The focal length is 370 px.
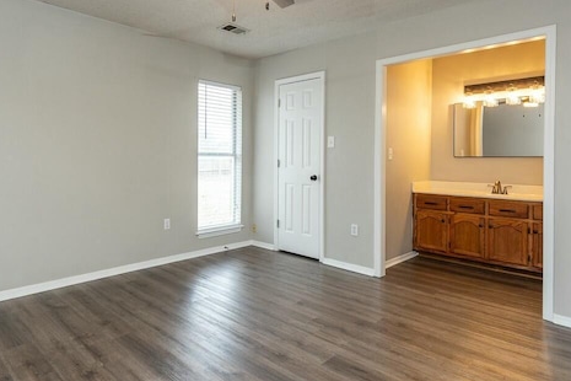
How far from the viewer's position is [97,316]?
280cm

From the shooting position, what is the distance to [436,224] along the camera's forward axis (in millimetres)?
4745

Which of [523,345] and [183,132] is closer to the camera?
[523,345]

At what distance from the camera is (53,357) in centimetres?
223

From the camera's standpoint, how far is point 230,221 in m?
5.00

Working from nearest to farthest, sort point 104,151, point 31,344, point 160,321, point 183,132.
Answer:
point 31,344 → point 160,321 → point 104,151 → point 183,132

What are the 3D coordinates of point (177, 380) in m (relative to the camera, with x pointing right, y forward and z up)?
(-0.61, 2.09, -1.05)

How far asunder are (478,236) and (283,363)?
311cm

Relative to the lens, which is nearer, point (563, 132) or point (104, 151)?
point (563, 132)

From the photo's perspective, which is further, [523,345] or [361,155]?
[361,155]

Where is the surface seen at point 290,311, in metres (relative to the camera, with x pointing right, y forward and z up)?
(0.02, 3.08, -0.96)

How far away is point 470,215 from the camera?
4.52 metres

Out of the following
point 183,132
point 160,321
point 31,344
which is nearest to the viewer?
point 31,344

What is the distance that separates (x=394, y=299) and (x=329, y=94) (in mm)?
2282

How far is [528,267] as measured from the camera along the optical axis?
4.18 m

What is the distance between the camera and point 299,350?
97.5 inches

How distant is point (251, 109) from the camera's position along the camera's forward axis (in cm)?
509

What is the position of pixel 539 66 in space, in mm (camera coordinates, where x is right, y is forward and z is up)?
(2850, 4407, 1413)

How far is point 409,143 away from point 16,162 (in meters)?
4.21

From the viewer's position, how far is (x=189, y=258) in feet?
14.5

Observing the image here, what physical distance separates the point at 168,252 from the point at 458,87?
165 inches

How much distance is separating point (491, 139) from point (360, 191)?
1940 millimetres

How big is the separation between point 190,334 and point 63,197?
6.06 ft
